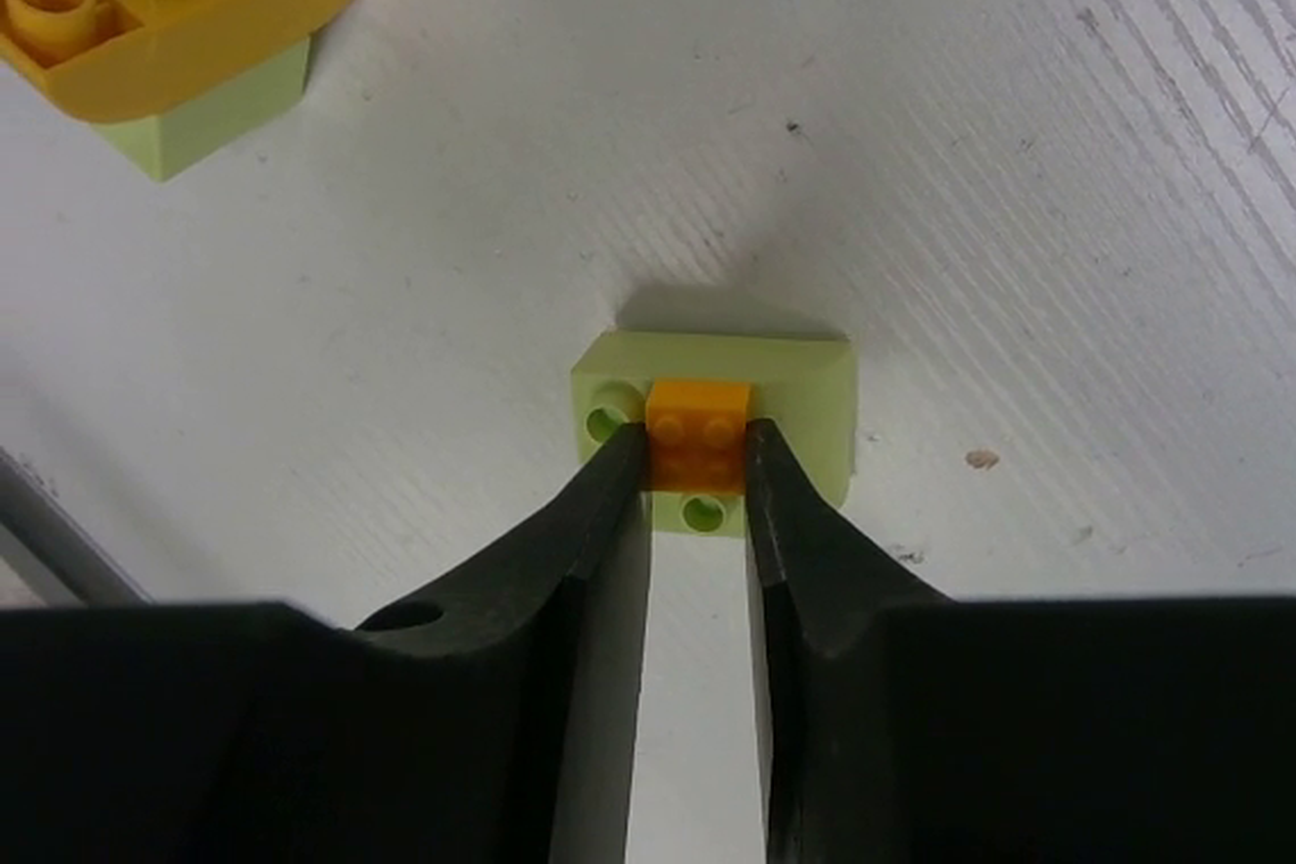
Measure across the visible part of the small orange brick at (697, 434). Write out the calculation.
True span ≈ 1.8 cm
Endpoints: (695, 493), (699, 382)
Span in pixels = √((699 - 695)² + (493 - 382)²) = 111 px
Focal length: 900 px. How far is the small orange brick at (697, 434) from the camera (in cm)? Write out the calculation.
Depth = focal length · true span / span in pixels = 900 · 1.8 / 111 = 14.6 cm
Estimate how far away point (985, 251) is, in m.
0.153
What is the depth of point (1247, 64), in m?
0.134
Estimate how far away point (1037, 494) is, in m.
0.168
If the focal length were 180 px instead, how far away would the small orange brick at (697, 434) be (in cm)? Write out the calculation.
Depth = focal length · true span / span in pixels = 180 · 1.8 / 111 = 2.9 cm
